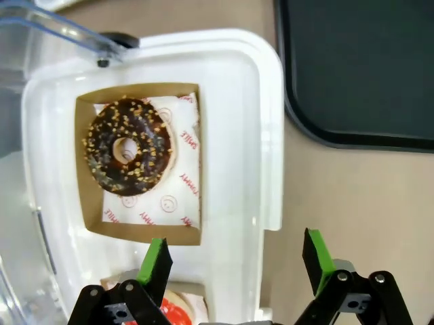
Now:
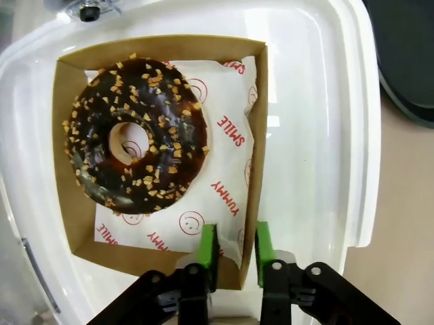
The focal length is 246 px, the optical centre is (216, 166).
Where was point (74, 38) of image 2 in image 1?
[92, 71]
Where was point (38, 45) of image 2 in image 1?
[66, 71]
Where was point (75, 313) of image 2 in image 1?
[67, 276]
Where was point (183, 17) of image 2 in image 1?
[164, 66]
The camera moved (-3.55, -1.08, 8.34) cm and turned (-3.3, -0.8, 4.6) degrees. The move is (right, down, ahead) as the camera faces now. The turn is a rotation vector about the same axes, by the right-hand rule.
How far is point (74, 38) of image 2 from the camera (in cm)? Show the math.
Match in image 1: (92, 71)
Lens distortion: too large to triangulate
Estimated depth: about 13.9 cm
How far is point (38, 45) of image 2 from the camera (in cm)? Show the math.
Match in image 1: (66, 71)
Lens distortion: too large to triangulate
Estimated depth: about 13.7 cm
